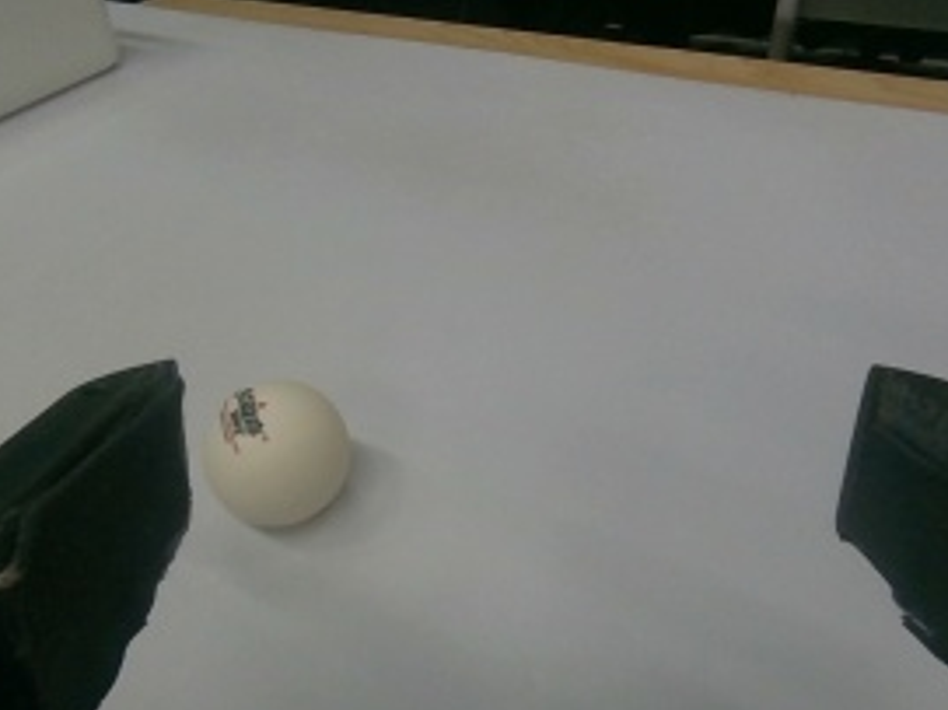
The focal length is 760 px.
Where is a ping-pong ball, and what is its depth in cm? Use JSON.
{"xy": [274, 445], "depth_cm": 19.3}
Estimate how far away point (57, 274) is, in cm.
32.8
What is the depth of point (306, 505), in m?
0.200
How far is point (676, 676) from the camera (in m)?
0.178
